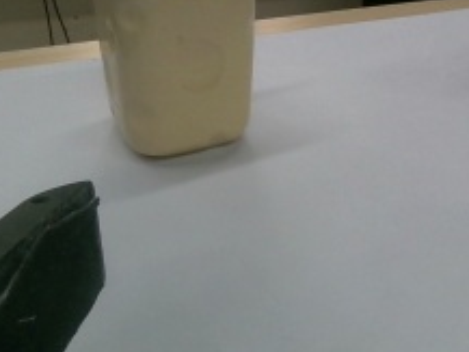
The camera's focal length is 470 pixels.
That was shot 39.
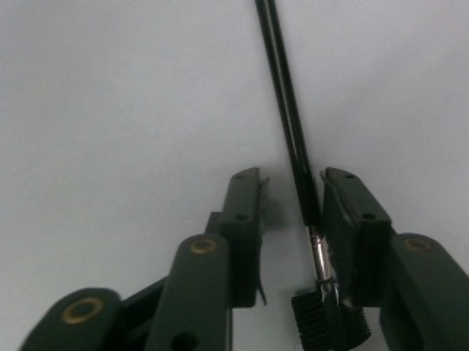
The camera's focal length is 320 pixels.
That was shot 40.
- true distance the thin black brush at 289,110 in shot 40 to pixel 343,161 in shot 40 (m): 0.025
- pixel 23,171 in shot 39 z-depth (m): 0.290
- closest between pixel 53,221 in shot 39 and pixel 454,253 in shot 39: pixel 53,221 in shot 39
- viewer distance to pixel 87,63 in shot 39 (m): 0.418
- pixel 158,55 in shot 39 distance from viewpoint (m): 0.254
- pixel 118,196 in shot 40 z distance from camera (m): 0.109
